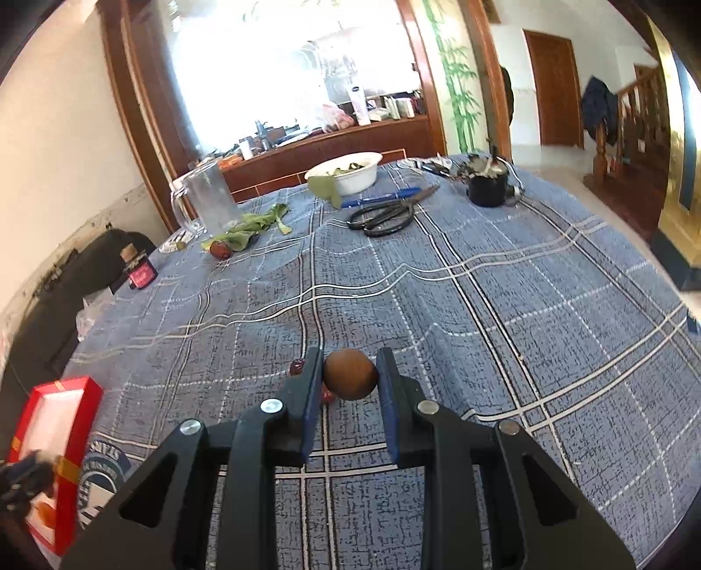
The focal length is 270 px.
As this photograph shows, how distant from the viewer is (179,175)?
1.094 meters

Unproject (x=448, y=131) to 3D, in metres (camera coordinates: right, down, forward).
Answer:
(0.393, -0.617, 0.867)

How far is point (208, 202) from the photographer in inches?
17.15

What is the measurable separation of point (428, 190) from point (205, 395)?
41.6cm

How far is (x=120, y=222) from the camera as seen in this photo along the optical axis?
1139mm

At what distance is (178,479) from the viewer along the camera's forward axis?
0.044m

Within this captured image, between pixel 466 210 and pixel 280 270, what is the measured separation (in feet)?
0.839

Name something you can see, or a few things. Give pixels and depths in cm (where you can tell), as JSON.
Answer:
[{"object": "round brown fruit", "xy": [351, 374], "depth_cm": 10.7}, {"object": "small red-labelled bottle", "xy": [140, 270], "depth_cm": 42.1}, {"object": "black cup", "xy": [487, 184], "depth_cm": 29.9}, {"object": "red date", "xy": [219, 249], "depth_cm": 40.0}, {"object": "glass mug", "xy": [206, 200]}, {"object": "blue plaid cloth", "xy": [504, 307], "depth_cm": 19.2}]

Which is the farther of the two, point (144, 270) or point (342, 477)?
point (144, 270)

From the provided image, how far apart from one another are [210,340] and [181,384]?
0.058 meters

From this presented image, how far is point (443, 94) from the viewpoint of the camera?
778 mm

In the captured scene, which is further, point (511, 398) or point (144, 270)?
point (144, 270)

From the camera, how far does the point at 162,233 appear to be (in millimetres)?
1405

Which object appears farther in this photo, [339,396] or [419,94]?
[419,94]

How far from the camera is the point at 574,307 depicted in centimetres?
16.5

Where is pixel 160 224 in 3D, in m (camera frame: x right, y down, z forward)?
(-1.207, -0.418, 1.395)

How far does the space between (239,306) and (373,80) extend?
98.6 centimetres

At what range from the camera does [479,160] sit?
12.23 inches
